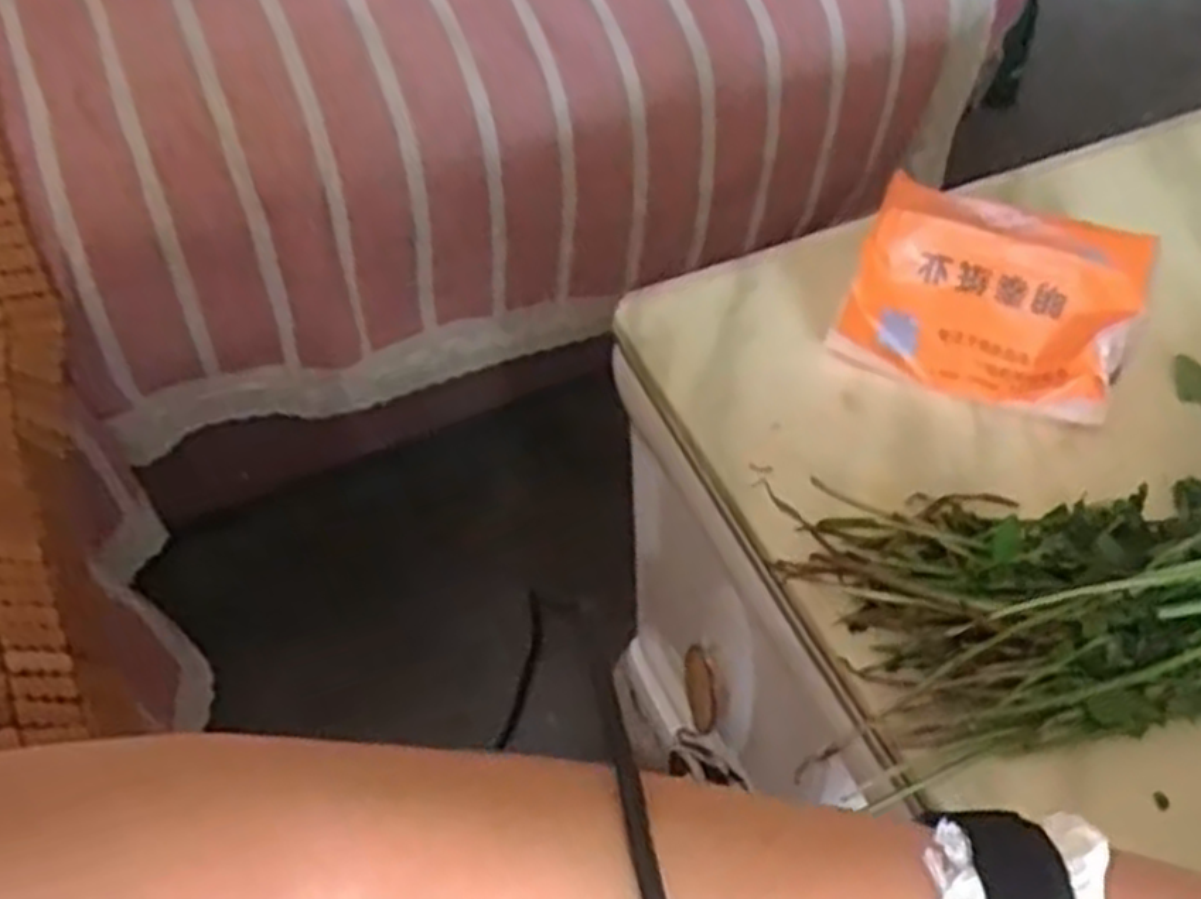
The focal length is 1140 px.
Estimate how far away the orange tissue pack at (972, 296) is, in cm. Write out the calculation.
Endpoints: (858, 260), (1131, 332)
Physical span ≈ 12.7 cm
Span in pixels = √((1131 - 858)² + (332 - 260)²) = 282 px
Depth = focal length · physical span / span in pixels = 1140 · 12.7 / 282 = 51.3 cm
